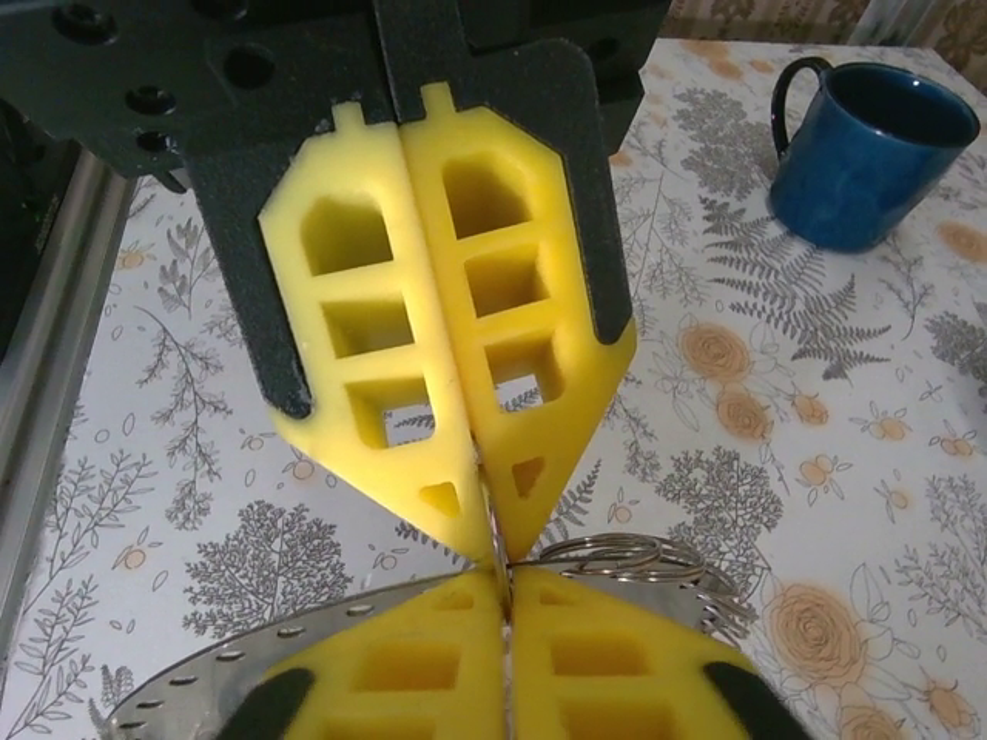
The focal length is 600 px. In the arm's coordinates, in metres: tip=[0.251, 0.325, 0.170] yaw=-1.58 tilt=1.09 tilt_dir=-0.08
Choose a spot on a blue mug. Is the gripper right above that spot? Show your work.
Blue mug: pixel (867, 151)
Going straight down, the gripper lands at: (505, 598)
Error right in the picture ~ 0.222 m
Error up in the picture ~ 0.268 m
Picture right, in the arm's axes = (cos(yaw), sin(yaw)) = (cos(-1.58), sin(-1.58)) = (-0.009, -1.000)
Picture up, in the arm's axes = (-sin(yaw), cos(yaw)) = (1.000, -0.009)
Move = error right * picture right + error up * picture up = 0.222 * (-0.009, -1.000) + 0.268 * (1.000, -0.009) = (0.266, -0.224) m
New position = tip + move = (0.251, 0.325) + (0.266, -0.224) = (0.517, 0.101) m
Length of the move = sqrt(0.266**2 + (-0.224)**2) = 0.348 m
Lined up (within 0.02 m)? 0.348 >= 0.02, so no
